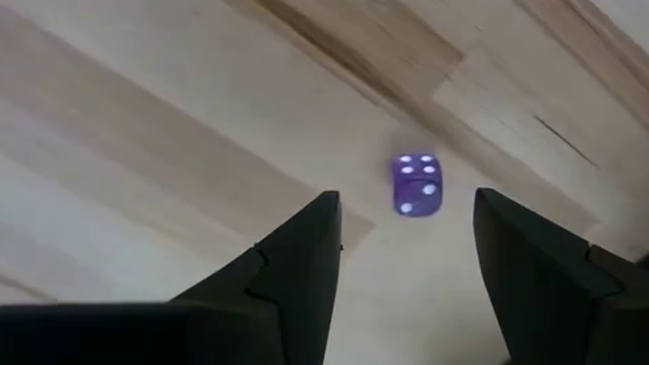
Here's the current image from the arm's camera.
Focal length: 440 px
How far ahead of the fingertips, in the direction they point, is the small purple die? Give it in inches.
0.5 inches
